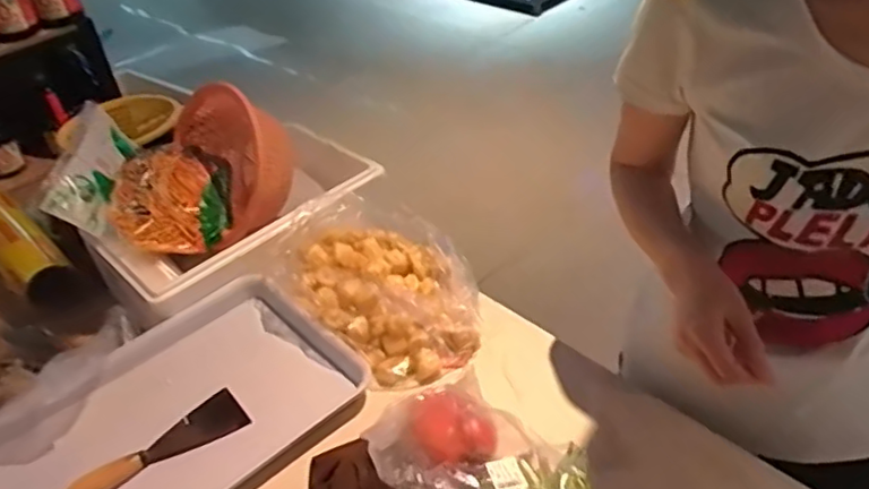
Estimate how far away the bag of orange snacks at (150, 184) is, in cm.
108.4
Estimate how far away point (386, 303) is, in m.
0.91
